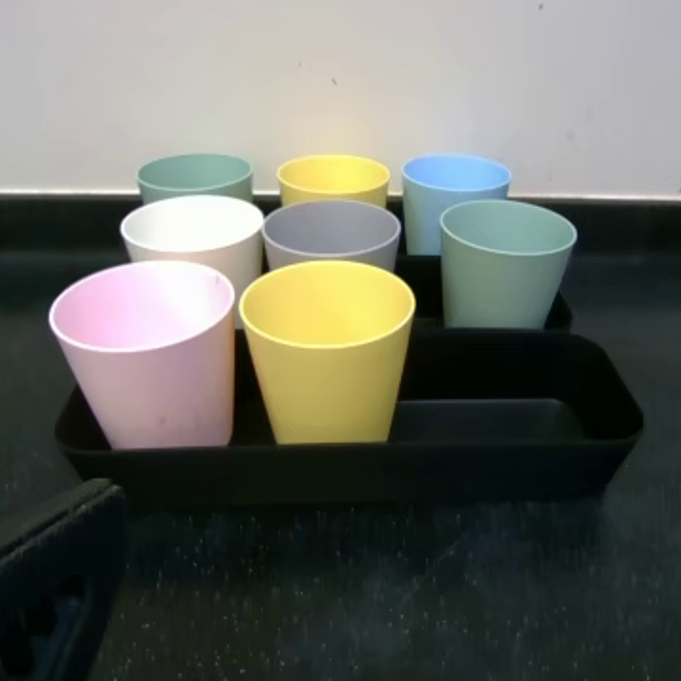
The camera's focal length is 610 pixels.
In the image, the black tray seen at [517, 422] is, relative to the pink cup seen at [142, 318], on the right.
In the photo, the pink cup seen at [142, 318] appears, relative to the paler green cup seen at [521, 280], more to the left.
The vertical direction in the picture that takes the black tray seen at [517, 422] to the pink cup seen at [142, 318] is up.
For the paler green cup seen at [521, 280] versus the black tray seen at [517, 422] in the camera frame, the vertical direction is up.
